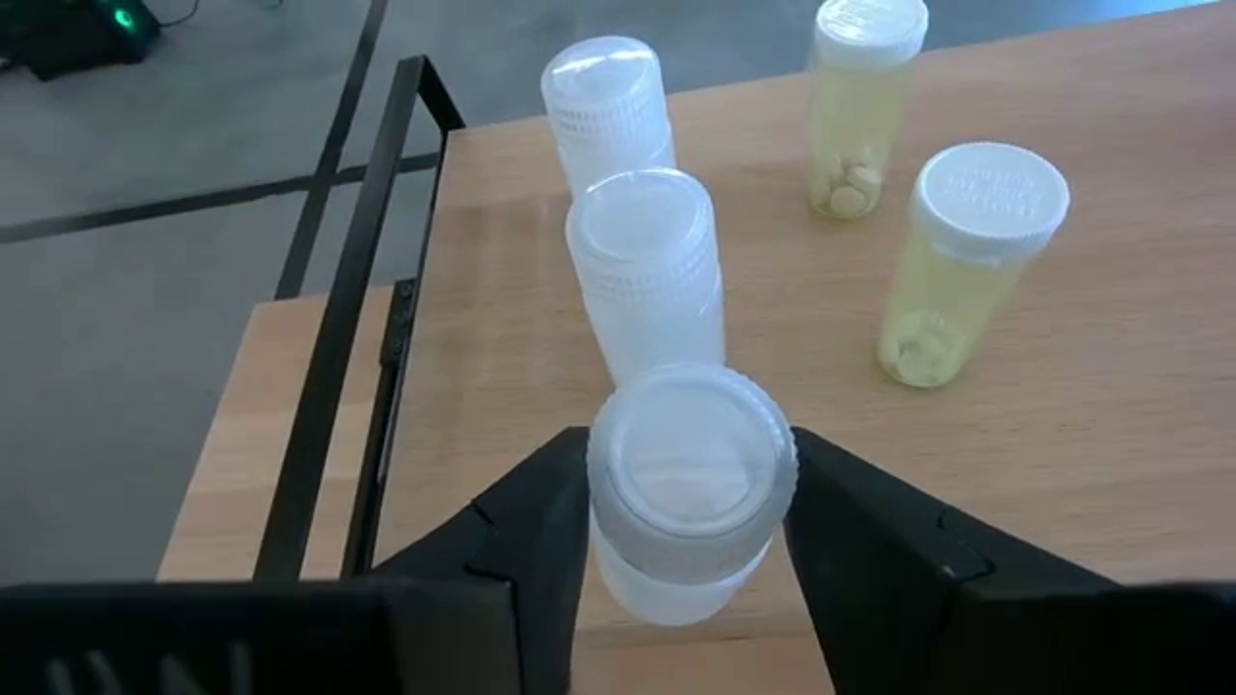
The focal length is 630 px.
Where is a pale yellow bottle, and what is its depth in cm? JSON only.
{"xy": [989, 203], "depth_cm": 12.0}
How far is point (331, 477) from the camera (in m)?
0.344
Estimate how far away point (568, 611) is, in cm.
8.7
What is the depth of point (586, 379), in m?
0.187
